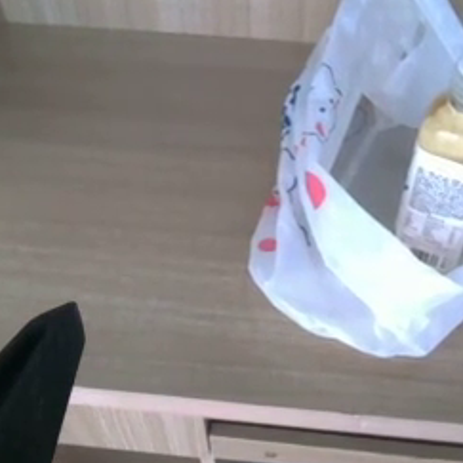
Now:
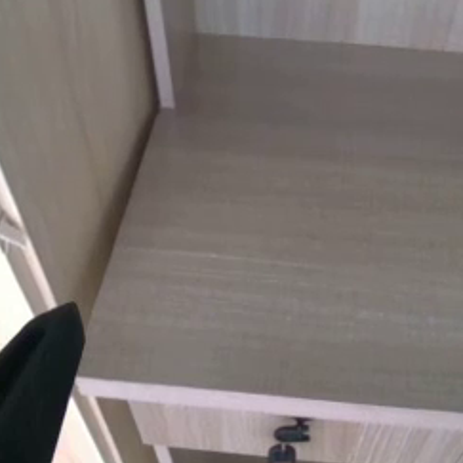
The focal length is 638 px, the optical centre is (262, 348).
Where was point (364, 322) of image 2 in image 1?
[85, 305]
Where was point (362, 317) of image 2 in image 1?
[85, 299]
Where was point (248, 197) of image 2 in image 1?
[8, 183]
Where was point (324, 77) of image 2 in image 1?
[123, 65]
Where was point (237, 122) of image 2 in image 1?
[20, 110]
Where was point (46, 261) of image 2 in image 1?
out of view
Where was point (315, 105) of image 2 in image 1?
[104, 93]
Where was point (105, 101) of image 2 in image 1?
out of view
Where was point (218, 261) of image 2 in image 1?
out of view
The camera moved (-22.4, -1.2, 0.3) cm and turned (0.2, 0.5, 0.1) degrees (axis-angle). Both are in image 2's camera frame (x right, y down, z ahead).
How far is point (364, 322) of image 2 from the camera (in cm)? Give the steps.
Match in image 1: (85, 305)
Lens distortion: small
With the camera's turn undone = (85, 305) rotated by (-0.2, -0.5, -0.1) degrees = (79, 307)
Disparity in x = 79 - 364 = -285 px
Pixels from centre = 79 - 262 = -183 px
Depth = (focal length · move right - pixels from centre · move ahead) / disparity = (638 · (-22.4) - (-183) · 0.3) / (-285) = (-14291.2 - (-54.9)) / (-285) = -14236.3 / (-285) = 50.0 cm
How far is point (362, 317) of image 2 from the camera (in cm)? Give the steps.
Match in image 1: (85, 299)
Lens distortion: small
With the camera's turn undone = (85, 299) rotated by (-0.2, -0.5, -0.1) degrees = (79, 301)
Disparity in x = 79 - 362 = -283 px
Pixels from centre = 79 - 262 = -183 px
Depth = (focal length · move right - pixels from centre · move ahead) / disparity = (638 · (-22.4) - (-183) · 0.3) / (-283) = (-14291.2 - (-54.9)) / (-283) = -14236.3 / (-283) = 50.3 cm
